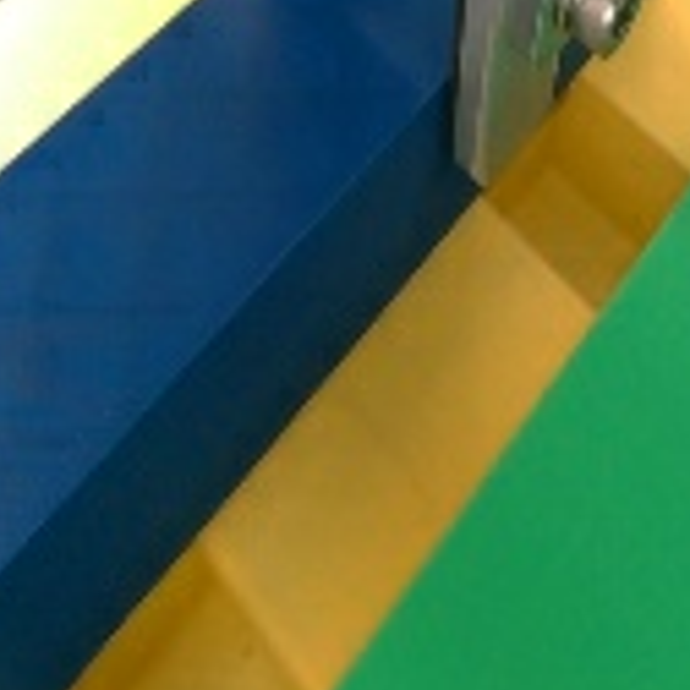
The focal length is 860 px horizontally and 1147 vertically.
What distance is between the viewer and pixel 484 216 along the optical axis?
0.530ft

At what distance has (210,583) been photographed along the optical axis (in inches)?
6.04

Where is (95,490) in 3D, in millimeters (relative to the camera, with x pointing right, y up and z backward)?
(-33, -14, -115)

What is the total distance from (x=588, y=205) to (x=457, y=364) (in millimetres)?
57

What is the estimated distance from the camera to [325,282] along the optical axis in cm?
13.7

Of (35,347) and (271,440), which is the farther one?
(271,440)

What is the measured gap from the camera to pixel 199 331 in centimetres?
11.9

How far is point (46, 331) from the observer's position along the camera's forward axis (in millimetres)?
119

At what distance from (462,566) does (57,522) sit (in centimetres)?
5.2

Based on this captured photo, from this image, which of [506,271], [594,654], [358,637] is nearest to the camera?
[594,654]

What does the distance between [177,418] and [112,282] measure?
0.057ft

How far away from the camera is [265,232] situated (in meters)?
0.12

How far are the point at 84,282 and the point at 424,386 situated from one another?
5.9 centimetres

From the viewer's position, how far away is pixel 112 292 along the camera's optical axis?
0.398ft

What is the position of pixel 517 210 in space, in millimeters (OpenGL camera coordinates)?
(38, 22, -187)

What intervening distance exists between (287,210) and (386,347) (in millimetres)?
34

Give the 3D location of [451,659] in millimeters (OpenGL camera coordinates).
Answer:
(13, -28, -108)

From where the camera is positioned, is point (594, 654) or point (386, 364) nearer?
point (594, 654)

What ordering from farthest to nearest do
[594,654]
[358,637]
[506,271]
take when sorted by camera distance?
[506,271], [358,637], [594,654]

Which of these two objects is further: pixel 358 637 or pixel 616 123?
pixel 616 123

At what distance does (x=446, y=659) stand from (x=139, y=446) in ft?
0.15

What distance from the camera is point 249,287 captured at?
122 mm

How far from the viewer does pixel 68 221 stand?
12.6 cm
